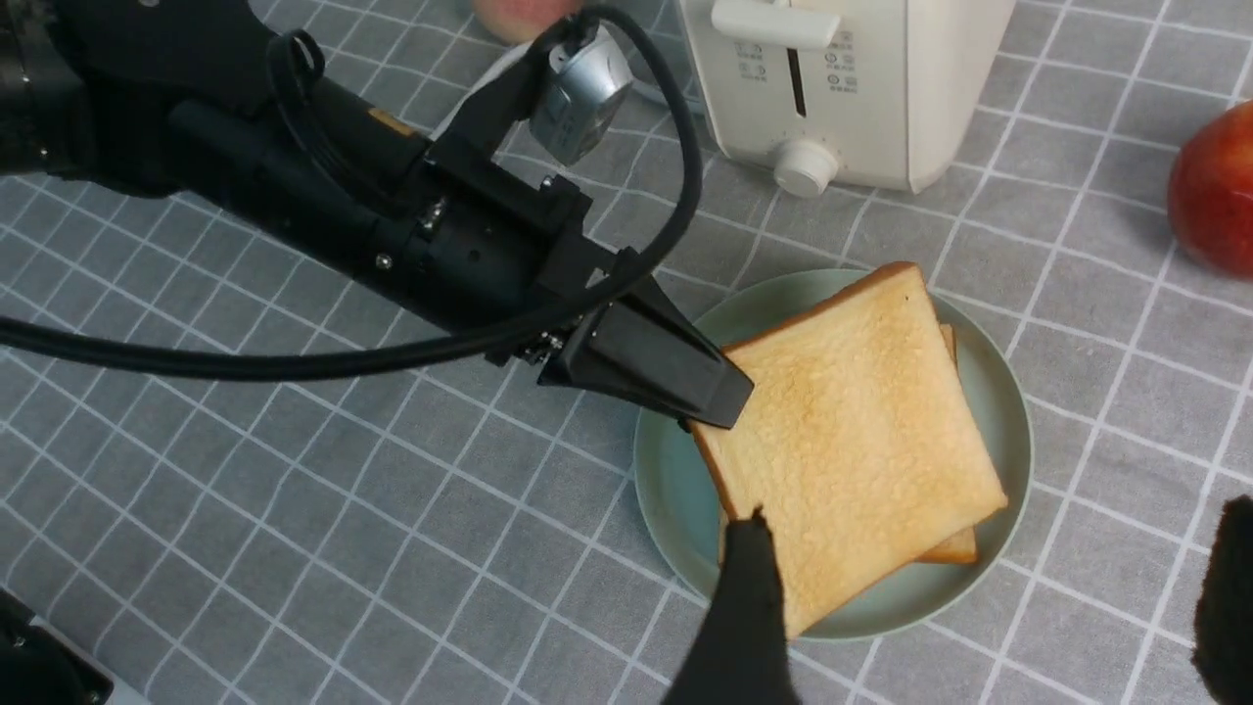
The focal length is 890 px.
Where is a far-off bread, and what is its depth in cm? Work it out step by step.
Position in the image: (850, 451)
Opposite edges: (787, 321), (908, 562)
Size in pixels = sqrt((908 - 787)^2 + (562 - 321)^2) = 270 px
True size: about 11.4 cm
Depth = focal length * true size / size in pixels = 890 * 11.4 / 270 = 37.6 cm
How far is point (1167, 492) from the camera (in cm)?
38.5
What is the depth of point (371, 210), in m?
0.289
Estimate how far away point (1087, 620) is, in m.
0.375
